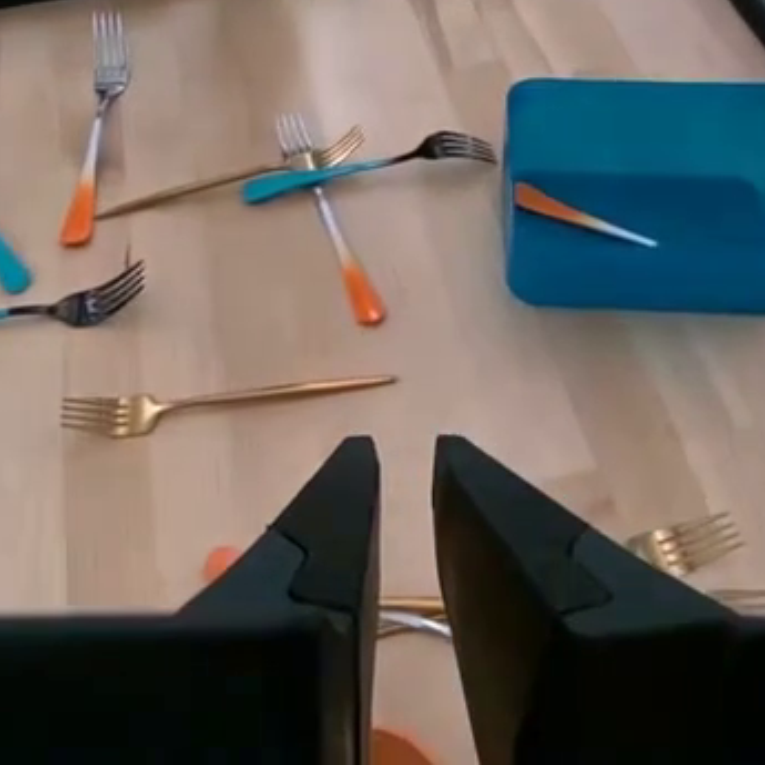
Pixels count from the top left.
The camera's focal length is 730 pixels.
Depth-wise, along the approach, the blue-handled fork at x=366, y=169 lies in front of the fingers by 40.9 cm.
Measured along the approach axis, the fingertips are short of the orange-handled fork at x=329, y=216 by 38.3 cm.
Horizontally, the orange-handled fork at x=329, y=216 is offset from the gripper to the left.
